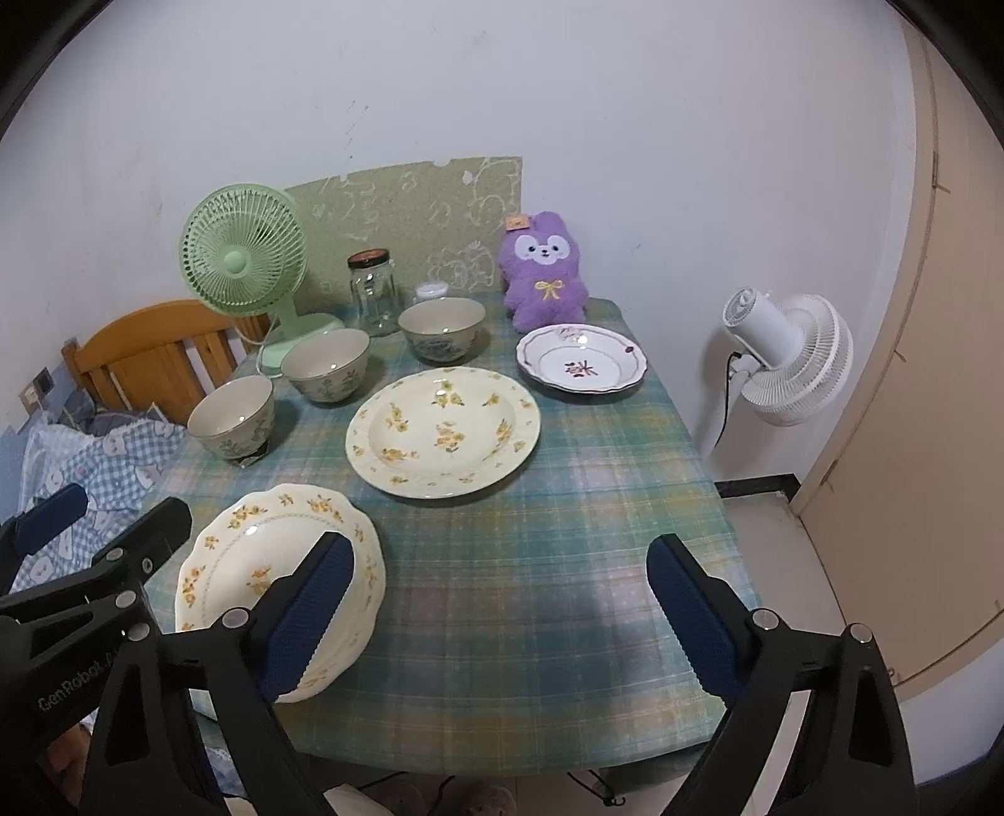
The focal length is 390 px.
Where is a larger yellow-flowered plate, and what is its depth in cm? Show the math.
Pixel: (444, 432)
Endpoints: (346, 443), (540, 422)
Apparent size = √((540 − 346)² + (443 − 422)²) = 195 px
Physical size ≈ 20.6 cm
Depth = focal length × physical size / apparent size = 390 × 20.6 / 195 = 41.2 cm
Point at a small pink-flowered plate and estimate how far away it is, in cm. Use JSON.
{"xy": [576, 358], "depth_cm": 54.3}
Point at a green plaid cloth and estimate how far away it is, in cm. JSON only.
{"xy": [524, 647], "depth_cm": 25.9}
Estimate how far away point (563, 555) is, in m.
0.320
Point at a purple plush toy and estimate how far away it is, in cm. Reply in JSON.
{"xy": [538, 259], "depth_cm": 57.7}
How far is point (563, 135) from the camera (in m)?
0.521
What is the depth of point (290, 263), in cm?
46.2
